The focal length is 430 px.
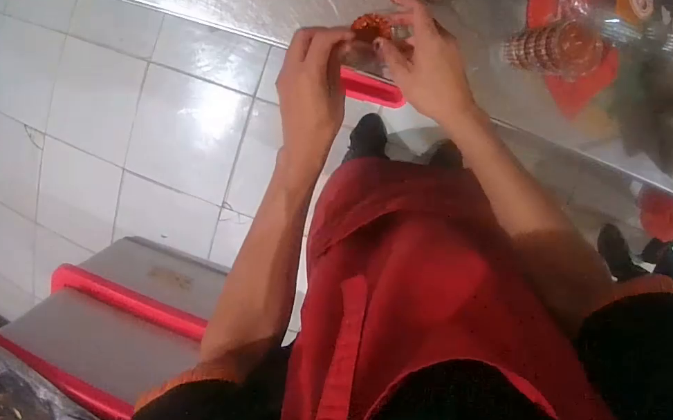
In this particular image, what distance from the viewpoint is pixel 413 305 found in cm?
33.0

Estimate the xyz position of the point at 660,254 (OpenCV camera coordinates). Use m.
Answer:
(1.459, 0.275, 1.534)

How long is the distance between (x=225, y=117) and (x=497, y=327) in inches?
53.15

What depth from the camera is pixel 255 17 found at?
491 millimetres

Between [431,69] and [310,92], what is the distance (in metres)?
0.124

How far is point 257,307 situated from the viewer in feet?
1.363

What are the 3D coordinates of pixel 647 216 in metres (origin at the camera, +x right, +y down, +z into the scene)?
(1.120, 0.076, 1.252)

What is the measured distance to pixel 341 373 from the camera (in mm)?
282

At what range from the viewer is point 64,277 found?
43.84 inches

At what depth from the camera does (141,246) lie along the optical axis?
1.599 m

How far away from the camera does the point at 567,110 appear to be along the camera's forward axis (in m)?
0.519

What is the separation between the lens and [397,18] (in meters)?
0.475

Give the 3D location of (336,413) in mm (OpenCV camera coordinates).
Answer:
(0, 129, 247)

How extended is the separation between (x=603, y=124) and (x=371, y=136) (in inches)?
34.59

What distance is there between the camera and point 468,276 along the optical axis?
35.1 centimetres
